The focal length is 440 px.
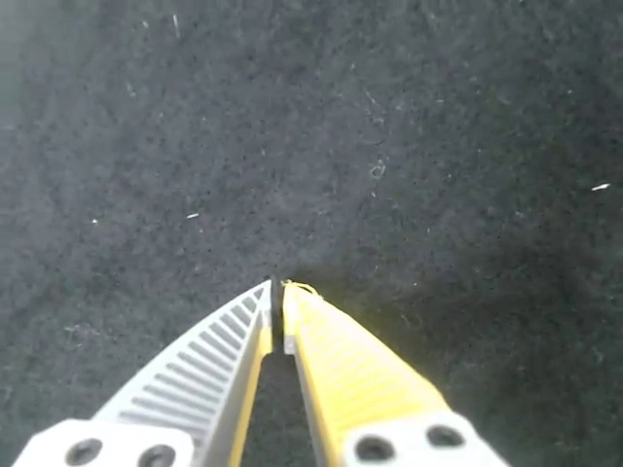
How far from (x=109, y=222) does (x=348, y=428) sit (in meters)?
0.09

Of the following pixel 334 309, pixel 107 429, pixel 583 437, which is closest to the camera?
pixel 107 429

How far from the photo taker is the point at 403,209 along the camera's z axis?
0.423 ft

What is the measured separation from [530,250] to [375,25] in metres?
0.08

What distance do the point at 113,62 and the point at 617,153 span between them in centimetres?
14.5

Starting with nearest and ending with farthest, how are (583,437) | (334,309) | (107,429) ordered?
(107,429) → (334,309) → (583,437)

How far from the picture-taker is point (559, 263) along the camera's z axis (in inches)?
5.22

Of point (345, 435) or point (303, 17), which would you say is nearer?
point (345, 435)

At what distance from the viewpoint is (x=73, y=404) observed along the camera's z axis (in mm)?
135

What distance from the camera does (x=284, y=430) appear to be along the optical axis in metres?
0.14

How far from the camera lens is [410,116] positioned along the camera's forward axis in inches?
4.94

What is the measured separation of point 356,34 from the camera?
0.12 m

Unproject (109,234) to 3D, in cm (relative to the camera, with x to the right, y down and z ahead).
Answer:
(-5.5, 0.2, 12.8)

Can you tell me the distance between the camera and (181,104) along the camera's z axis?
0.405ft

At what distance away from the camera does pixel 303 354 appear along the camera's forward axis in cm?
10.4

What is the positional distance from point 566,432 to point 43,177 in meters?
0.18

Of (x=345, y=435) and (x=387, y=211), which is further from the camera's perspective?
(x=387, y=211)

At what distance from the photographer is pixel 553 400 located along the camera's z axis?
13.9 centimetres

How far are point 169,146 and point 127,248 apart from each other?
0.03 m

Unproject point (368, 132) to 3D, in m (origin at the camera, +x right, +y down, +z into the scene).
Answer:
(0.019, -0.027, 0.126)

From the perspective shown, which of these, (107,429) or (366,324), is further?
(366,324)

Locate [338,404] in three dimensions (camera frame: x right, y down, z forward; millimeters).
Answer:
(7, 34, 86)

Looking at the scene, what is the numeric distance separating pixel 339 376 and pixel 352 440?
0.068 feet
